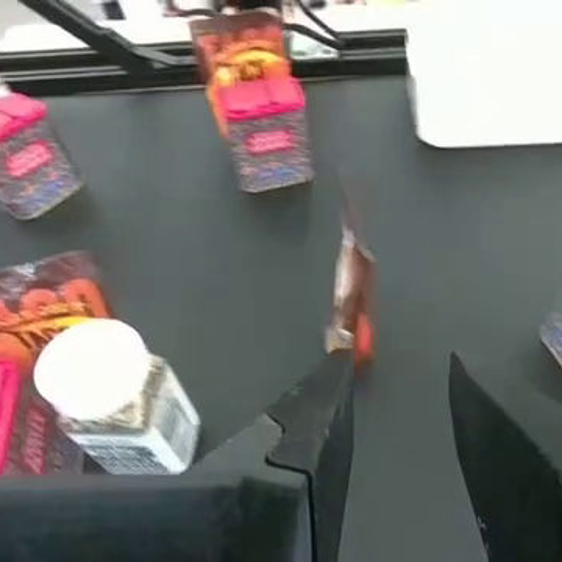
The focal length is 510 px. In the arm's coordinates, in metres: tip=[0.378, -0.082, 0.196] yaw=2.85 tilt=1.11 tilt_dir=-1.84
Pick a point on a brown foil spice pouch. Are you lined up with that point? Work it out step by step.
Brown foil spice pouch: at (8, 309)
Spot straight below the gripper: below the image
Error right in the image ≈ -0.183 m
Error up in the image ≈ 0.096 m
Image right, in the arm's axes = (cos(yaw), sin(yaw)) = (cos(2.85), sin(2.85)) = (-0.958, 0.287)
Image up, in the arm's axes = (-sin(yaw), cos(yaw)) = (-0.287, -0.958)
Move = error right * image right + error up * image up = -0.183 * (-0.958, 0.287) + 0.096 * (-0.287, -0.958) = (0.148, -0.144) m
Target = tip + move = (0.378, -0.082) + (0.148, -0.144) = (0.526, -0.226) m
Length of the move = sqrt(0.148^2 + (-0.144)^2) = 0.206 m
Lined up (within 0.02 m)? 0.206 >= 0.02, so no
